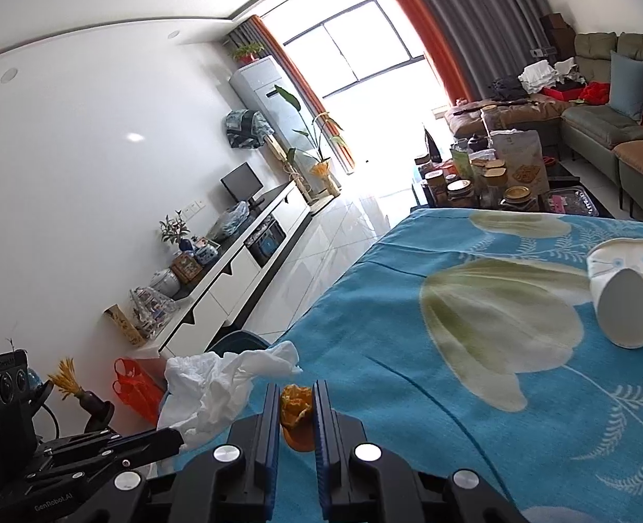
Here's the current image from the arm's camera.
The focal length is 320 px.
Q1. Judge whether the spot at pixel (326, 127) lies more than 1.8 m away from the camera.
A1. Yes.

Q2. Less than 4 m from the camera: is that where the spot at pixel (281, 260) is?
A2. Yes.

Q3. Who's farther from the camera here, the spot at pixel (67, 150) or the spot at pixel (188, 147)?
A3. As for the spot at pixel (67, 150) and the spot at pixel (188, 147), the farther away is the spot at pixel (188, 147).

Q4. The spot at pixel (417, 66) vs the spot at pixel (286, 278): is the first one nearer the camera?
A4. No.

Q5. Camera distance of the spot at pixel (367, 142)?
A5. From the lens, the spot at pixel (367, 142) is about 3.78 m away.

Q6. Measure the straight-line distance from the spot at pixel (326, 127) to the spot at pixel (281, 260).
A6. Straight-line distance, the spot at pixel (326, 127) to the spot at pixel (281, 260): 1.79 m.

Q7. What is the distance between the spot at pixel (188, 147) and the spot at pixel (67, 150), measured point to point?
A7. The Euclidean distance from the spot at pixel (188, 147) to the spot at pixel (67, 150) measures 1.03 m.

